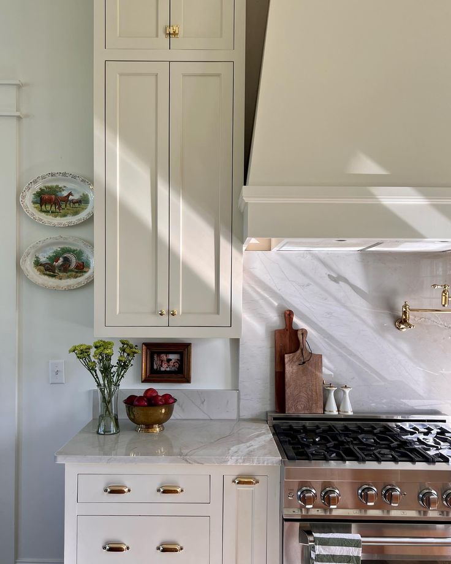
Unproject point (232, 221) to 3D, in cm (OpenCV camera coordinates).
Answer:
(3, -26, 205)

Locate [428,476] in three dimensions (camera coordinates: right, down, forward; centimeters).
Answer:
(72, 69, 172)

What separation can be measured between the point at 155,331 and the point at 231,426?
0.56 m

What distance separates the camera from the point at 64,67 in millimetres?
2355

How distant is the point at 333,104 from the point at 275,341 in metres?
1.09

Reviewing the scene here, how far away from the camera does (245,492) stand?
1.80 m

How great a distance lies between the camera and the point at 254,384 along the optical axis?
2.32m

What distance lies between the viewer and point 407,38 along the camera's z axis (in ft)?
5.88

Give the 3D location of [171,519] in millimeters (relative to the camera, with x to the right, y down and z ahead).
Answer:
(-200, 876, 1793)

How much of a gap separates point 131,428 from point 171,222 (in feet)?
2.99

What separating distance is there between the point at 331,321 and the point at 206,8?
148 cm

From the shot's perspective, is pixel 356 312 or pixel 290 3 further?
pixel 356 312

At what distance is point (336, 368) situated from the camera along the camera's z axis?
2328 millimetres

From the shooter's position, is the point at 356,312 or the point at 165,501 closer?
the point at 165,501

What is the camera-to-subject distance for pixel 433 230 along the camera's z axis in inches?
71.8

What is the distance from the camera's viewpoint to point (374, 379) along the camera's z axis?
7.63 feet

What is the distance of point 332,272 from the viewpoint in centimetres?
234

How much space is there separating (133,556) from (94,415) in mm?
704

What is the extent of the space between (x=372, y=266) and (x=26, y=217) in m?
1.70

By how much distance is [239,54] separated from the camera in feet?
6.59

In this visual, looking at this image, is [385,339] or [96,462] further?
[385,339]
